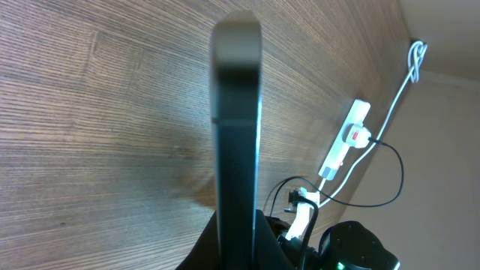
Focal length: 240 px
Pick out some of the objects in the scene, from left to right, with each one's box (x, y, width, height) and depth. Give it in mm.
- white power strip: [319, 99, 51, 81], 567 mm
- white cable: [320, 40, 108, 167], 677 mm
- white power adapter: [343, 124, 28, 24], 543 mm

